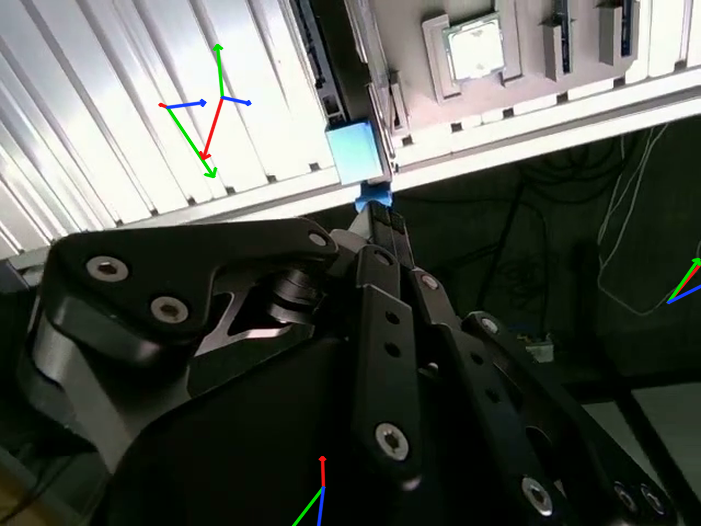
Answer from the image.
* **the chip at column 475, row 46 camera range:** 11 inches.
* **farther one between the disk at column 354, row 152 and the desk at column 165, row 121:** The desk.
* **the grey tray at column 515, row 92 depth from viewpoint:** 12 inches.
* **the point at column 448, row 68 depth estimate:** 12 inches.
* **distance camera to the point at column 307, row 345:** 3 inches.
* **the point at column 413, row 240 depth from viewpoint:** 52 inches.
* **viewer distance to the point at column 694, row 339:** 59 inches.
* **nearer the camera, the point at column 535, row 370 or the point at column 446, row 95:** The point at column 535, row 370.
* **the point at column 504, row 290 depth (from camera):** 56 inches.
